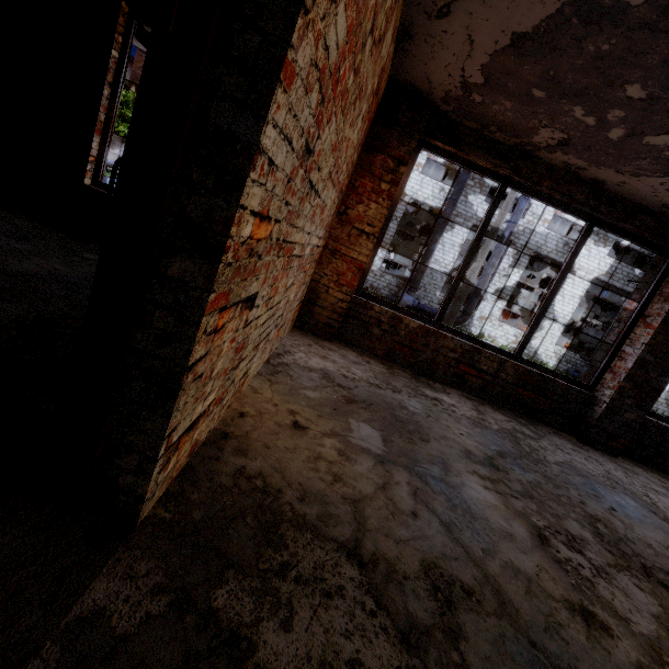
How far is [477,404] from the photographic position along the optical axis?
4882mm

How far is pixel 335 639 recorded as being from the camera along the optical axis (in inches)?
50.1

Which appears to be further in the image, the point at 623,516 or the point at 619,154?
the point at 619,154

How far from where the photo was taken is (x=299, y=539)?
1.62 metres

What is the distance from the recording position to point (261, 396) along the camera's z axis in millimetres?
2720

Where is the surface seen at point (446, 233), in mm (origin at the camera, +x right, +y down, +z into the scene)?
(7454, -6725, 23112)

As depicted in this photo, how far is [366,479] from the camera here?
2.24 metres

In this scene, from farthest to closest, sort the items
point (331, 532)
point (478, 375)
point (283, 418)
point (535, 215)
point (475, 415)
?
point (535, 215) → point (478, 375) → point (475, 415) → point (283, 418) → point (331, 532)

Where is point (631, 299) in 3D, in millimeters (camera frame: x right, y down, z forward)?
(4442, -518, 5182)

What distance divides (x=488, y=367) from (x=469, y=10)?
4.01 m

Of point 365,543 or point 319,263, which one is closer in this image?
point 365,543

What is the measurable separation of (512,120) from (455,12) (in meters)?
1.52

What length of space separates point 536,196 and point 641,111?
176 centimetres

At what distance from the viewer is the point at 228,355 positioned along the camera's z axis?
1757 millimetres

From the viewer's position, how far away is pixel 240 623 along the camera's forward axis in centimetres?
121

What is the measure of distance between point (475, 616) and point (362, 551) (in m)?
0.57

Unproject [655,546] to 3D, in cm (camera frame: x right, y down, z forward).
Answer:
(271, 179, 293)

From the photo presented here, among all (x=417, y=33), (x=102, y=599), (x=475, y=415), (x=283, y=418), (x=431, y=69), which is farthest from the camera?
(x=475, y=415)

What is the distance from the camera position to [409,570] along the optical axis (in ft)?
5.56

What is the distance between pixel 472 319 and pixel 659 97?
22935mm

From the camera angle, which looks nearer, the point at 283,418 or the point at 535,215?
the point at 283,418

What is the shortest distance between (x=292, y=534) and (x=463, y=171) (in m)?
23.7

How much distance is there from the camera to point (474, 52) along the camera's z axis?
300 centimetres
